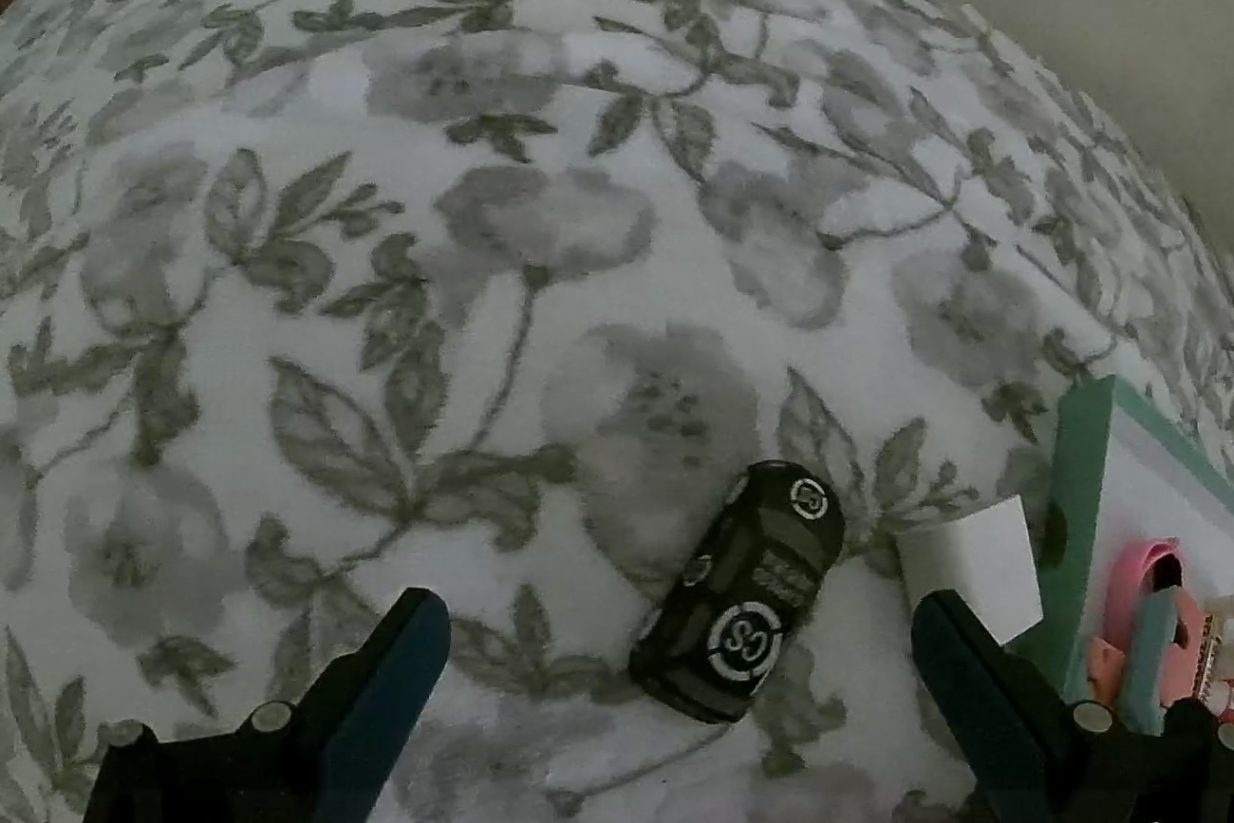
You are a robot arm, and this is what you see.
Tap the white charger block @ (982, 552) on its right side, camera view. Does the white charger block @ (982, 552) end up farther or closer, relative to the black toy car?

closer

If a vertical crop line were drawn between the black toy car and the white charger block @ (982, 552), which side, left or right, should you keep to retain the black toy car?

left

